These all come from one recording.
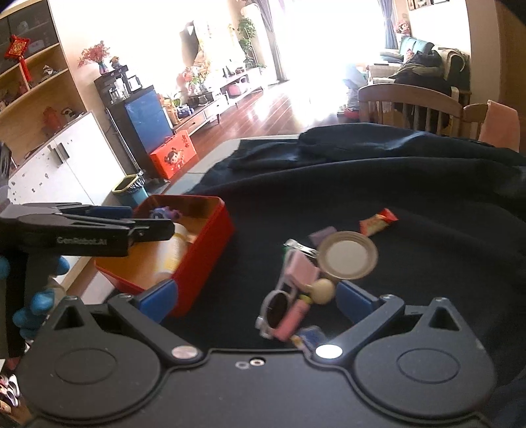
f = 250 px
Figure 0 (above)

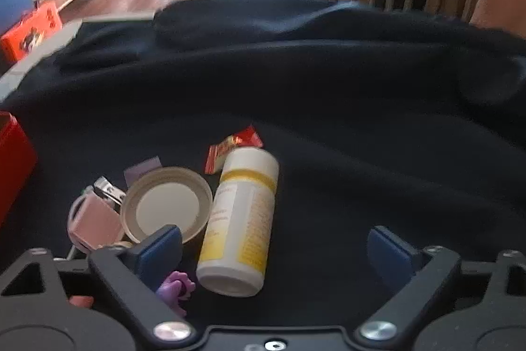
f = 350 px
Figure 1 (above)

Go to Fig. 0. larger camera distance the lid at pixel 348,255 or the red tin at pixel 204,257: the red tin
